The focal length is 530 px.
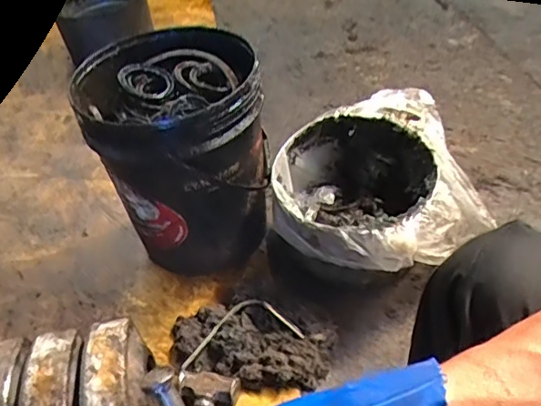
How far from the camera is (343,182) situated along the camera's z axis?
4.142 feet

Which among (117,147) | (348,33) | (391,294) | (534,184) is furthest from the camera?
(348,33)

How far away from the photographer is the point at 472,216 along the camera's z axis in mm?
1131

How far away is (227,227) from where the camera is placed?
1.022 m

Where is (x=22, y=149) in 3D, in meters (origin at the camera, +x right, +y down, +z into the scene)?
(-0.680, -0.146, 1.443)

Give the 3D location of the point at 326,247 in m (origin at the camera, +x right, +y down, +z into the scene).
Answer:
(0.099, 0.078, 0.931)

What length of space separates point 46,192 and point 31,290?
30.0 cm

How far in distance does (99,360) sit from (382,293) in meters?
0.564

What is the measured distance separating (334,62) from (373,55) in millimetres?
414

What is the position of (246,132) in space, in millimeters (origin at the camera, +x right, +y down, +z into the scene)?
(-42, -123, 917)

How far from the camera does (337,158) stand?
1245 millimetres

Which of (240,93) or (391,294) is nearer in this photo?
(240,93)

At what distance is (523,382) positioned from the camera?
310 mm

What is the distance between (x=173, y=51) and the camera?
3.262 ft

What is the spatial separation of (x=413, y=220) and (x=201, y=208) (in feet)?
1.227

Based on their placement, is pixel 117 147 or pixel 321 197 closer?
pixel 117 147

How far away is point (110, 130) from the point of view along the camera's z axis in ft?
2.666

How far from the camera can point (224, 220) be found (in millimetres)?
1001

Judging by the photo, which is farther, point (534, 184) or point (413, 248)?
point (534, 184)

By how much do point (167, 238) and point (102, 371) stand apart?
1.094 ft

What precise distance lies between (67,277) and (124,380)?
18.20 inches

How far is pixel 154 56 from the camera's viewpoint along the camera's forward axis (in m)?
0.987

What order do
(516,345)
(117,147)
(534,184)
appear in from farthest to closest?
(534,184) → (117,147) → (516,345)
